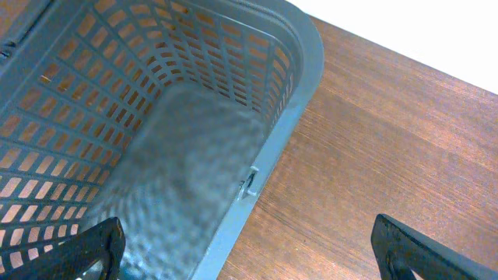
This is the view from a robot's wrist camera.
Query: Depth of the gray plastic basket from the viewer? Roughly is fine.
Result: 19 inches
